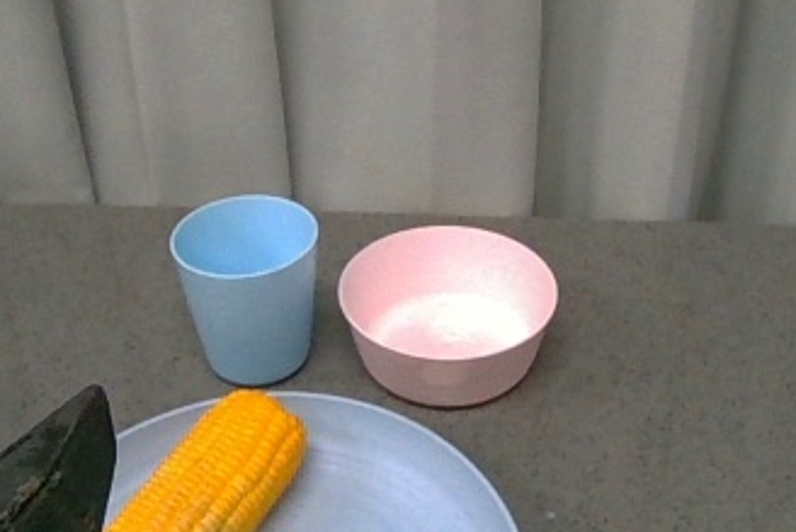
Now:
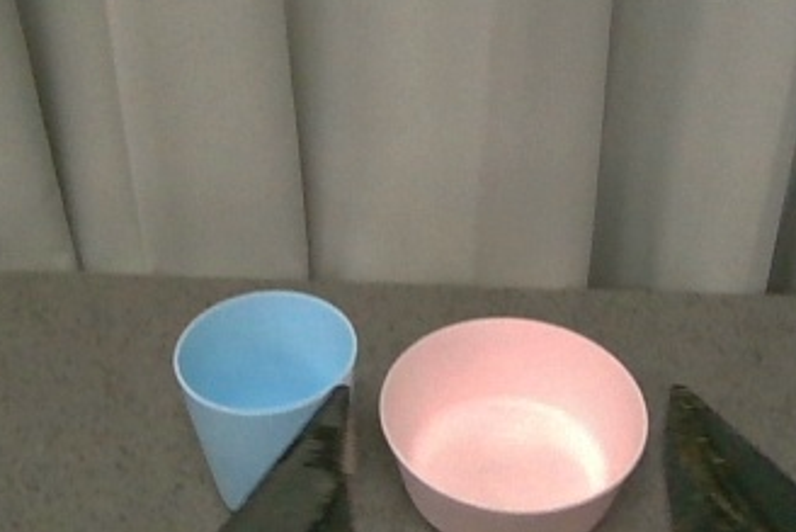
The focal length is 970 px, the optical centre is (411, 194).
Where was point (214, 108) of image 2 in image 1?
[209, 56]
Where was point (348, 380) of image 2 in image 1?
[311, 263]
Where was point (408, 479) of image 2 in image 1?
[361, 343]
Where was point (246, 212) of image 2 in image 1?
[237, 149]
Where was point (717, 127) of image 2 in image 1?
[634, 73]
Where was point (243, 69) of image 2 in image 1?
[233, 22]
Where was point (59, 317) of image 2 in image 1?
[79, 237]
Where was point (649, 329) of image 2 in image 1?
[579, 247]
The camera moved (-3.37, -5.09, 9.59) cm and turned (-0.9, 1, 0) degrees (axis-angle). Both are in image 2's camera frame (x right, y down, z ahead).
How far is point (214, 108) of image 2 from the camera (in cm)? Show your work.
In image 1: (209, 56)
Lens distortion: small
Without the rotation = (209, 56) rotated by (0.9, -1, 0) degrees = (191, 40)
Disparity in y = 40 - 108 = -68 px
Pixels from centre = 40 - 194 = -154 px
Depth = (focal length × move down - pixels from centre × move ahead) / disparity = (970 × (-5.09) - (-154) × 9.59) / (-68) = (-4937.3 - (-1476.86)) / (-68) = -3460.44 / (-68) = 50.9 cm
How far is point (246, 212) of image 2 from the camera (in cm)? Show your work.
In image 1: (237, 149)
Lens distortion: small
Without the rotation = (237, 149) rotated by (0.9, -1, 0) degrees = (219, 134)
Disparity in y = 134 - 212 = -78 px
Pixels from centre = 134 - 194 = -60 px
Depth = (focal length × move down - pixels from centre × move ahead) / disparity = (970 × (-5.09) - (-60) × 9.59) / (-78) = (-4937.3 - (-575.4)) / (-78) = -4361.9 / (-78) = 55.9 cm
